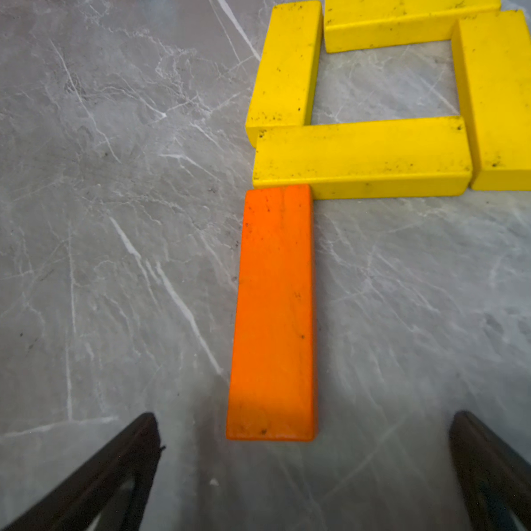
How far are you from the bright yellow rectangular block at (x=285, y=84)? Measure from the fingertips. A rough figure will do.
Something like 6 inches.
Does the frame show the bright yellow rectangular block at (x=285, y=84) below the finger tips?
No.
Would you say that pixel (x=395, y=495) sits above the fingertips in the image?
No.
